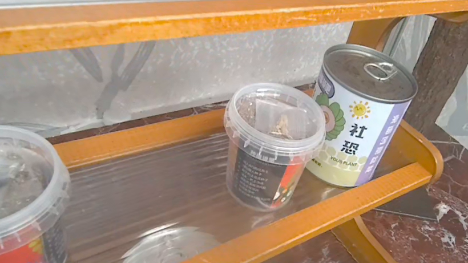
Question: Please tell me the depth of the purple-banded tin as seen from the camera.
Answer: roughly 0.284 metres

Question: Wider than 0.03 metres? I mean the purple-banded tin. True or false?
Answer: true

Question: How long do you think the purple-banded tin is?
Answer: roughly 0.109 metres

